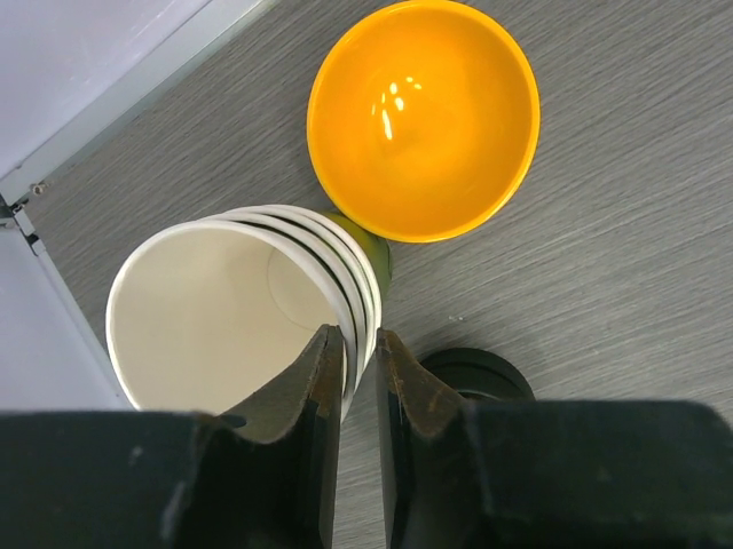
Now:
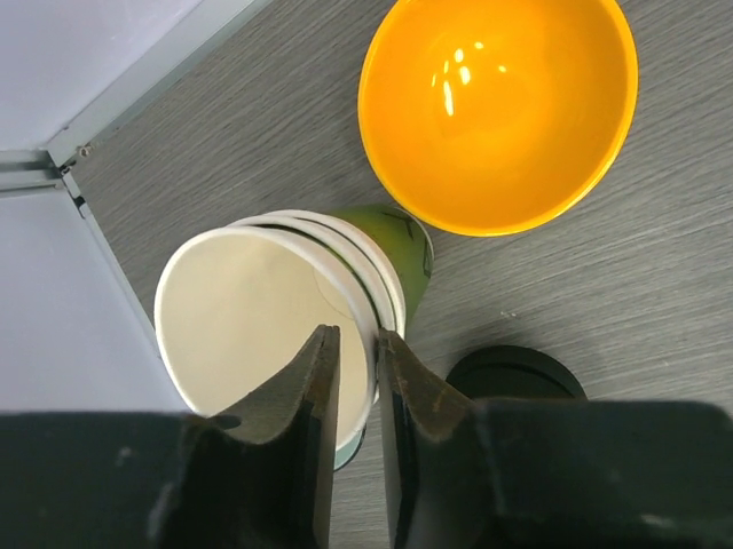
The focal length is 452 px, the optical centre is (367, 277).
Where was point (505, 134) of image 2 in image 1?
[439, 154]
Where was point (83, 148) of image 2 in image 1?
[36, 186]
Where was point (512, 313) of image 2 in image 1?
[459, 317]
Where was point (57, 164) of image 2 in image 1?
[9, 202]
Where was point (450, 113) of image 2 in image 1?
[389, 137]
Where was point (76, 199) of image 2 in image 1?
[28, 237]
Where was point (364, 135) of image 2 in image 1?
[314, 157]
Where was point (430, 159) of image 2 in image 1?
[374, 178]
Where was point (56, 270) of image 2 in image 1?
[6, 309]
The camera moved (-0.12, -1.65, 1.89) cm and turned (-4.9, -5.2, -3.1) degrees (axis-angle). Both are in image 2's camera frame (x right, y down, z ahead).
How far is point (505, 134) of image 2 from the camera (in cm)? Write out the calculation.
Match in image 1: (439, 154)
Lens distortion: small
Without the rotation = (439, 154) rotated by (4.9, 5.2, 3.1) degrees = (492, 114)
Disparity in y = 114 - 134 = -20 px
Pixels from centre = 114 - 277 = -163 px
Depth = (focal length × move down - pixels from centre × move ahead) / disparity = (452 × (-1.65) - (-163) × 1.89) / (-20) = (-745.8 - (-308.07)) / (-20) = -437.73 / (-20) = 21.9 cm
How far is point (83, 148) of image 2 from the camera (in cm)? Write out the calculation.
Match in image 1: (36, 186)
Lens distortion: small
Without the rotation = (36, 186) rotated by (4.9, 5.2, 3.1) degrees = (95, 135)
Disparity in y = 135 - 148 = -13 px
Pixels from centre = 135 - 277 = -142 px
Depth = (focal length × move down - pixels from centre × move ahead) / disparity = (452 × (-1.65) - (-142) × 1.89) / (-13) = (-745.8 - (-268.38)) / (-13) = -477.42 / (-13) = 36.7 cm
